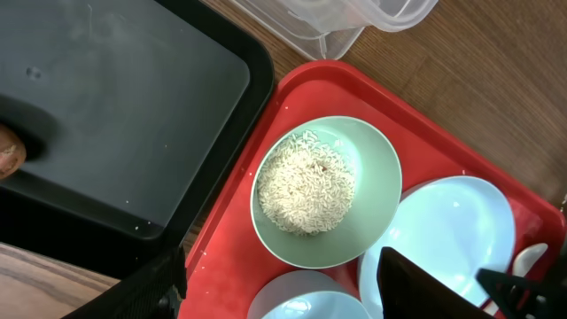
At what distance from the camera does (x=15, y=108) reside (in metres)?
0.188

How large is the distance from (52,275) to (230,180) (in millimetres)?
160

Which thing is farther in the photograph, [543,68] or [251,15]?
[543,68]

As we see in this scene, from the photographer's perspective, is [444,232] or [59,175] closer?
[59,175]

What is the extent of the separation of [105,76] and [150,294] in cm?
17.8

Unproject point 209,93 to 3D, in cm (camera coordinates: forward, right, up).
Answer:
(21.5, -5.6, 5.0)

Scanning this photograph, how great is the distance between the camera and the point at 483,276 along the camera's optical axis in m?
0.320

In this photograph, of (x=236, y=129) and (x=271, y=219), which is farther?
(x=271, y=219)

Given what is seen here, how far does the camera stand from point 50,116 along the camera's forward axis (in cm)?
19.4

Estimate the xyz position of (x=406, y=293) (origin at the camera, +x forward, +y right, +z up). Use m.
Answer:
(0.074, 0.032, -0.035)

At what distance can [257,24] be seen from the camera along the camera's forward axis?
0.210 meters

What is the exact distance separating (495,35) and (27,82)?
38.1cm

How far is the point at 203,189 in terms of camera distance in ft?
0.703

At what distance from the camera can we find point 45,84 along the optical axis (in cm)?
18.9

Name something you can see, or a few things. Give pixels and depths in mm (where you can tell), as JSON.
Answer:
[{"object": "black tray-bin", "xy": [116, 105], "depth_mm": 202}, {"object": "pale green bowl", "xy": [327, 191], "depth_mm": 245}, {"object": "light blue bowl", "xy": [305, 299]}]

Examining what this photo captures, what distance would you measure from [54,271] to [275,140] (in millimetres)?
203

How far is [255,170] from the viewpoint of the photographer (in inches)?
9.41

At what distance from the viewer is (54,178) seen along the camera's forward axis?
0.671ft
